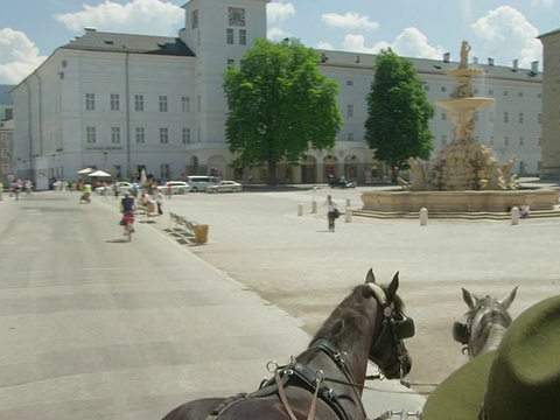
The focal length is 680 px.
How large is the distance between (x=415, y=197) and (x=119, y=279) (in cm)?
1931

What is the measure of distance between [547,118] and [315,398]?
225 feet

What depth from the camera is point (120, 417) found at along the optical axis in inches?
259

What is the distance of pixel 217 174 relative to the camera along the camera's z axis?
7793 centimetres

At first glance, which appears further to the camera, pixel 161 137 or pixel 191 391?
pixel 161 137

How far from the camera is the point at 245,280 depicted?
15.2 m

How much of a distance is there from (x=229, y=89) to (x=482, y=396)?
232ft

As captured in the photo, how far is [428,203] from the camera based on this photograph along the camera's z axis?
31533 mm

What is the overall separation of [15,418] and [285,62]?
220ft

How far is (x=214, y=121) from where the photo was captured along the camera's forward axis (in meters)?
78.1

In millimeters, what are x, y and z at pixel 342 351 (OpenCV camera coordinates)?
(398, 903, 4317)

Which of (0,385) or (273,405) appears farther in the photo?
(0,385)

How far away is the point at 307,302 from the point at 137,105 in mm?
69515

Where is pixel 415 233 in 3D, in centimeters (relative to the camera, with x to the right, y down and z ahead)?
(500, 88, 2480)

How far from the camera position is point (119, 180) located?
76.5m

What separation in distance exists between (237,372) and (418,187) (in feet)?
92.3

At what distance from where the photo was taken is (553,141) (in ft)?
214

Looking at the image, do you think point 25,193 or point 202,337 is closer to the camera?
point 202,337

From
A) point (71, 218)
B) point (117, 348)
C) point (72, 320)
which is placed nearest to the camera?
point (117, 348)

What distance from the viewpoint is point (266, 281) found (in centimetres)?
1491

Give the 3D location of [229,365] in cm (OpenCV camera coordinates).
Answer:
(-61, 189, 830)

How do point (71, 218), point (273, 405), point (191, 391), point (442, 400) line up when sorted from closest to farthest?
point (442, 400) → point (273, 405) → point (191, 391) → point (71, 218)

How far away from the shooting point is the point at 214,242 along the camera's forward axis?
23.5 m
